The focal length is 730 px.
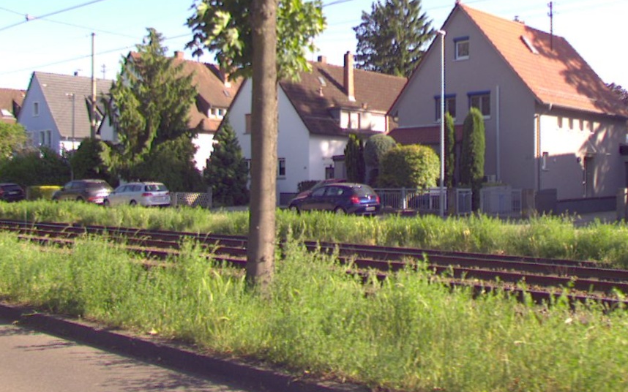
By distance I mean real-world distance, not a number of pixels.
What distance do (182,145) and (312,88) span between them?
8947 millimetres

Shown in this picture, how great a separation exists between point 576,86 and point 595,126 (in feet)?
7.46

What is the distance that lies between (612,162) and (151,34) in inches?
1149

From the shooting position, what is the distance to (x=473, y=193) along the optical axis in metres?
29.8

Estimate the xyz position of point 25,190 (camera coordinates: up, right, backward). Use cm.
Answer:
(49, -2202, -5773)

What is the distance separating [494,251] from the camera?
1425 centimetres

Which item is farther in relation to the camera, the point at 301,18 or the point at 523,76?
the point at 523,76

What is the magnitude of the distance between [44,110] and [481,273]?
60.4 m

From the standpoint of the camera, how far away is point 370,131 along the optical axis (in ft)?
154

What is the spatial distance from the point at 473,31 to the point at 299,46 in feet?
92.7

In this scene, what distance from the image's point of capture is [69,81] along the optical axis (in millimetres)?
69272

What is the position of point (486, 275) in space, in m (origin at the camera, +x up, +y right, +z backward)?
(-1.23, 2.76, -11.53)

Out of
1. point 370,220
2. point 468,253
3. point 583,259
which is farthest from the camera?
point 370,220

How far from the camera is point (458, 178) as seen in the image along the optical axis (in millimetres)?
32474

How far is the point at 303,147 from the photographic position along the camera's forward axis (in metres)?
42.9

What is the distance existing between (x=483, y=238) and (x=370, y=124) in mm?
32531

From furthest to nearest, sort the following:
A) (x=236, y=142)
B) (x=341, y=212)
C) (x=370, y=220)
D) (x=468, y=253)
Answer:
1. (x=236, y=142)
2. (x=341, y=212)
3. (x=370, y=220)
4. (x=468, y=253)

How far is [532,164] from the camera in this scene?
106 ft

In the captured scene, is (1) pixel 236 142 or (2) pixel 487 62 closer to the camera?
(2) pixel 487 62

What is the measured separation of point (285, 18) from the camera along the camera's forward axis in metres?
7.84

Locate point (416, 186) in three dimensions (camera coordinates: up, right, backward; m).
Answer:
(0.39, 4.30, -30.25)

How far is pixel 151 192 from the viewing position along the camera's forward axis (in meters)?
37.4

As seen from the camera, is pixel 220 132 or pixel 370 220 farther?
pixel 220 132
